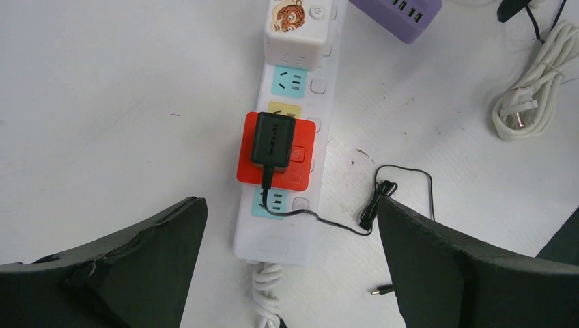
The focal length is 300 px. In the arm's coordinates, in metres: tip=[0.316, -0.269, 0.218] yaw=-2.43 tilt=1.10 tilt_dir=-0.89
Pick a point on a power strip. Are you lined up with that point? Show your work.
Power strip: pixel (296, 92)
Spot straight below the gripper: (282, 217)
Offset right in the image ≈ 0.012 m
Offset up in the image ≈ 0.121 m
Image right, in the arm's axes = (cos(yaw), sin(yaw)) = (cos(-2.43), sin(-2.43)) = (-0.757, -0.653)
Image up, in the arm's axes = (-sin(yaw), cos(yaw)) = (0.653, -0.757)
Move = offset right · image right + offset up · image up = 0.012 · (-0.757, -0.653) + 0.121 · (0.653, -0.757) = (0.070, -0.099) m
New position = tip + move = (0.316, -0.269) + (0.070, -0.099) = (0.386, -0.368) m
Distance to move = √(0.070² + (-0.099)²) = 0.121 m
Lined up (within 0.02 m)? 0.121 ≥ 0.02, so no
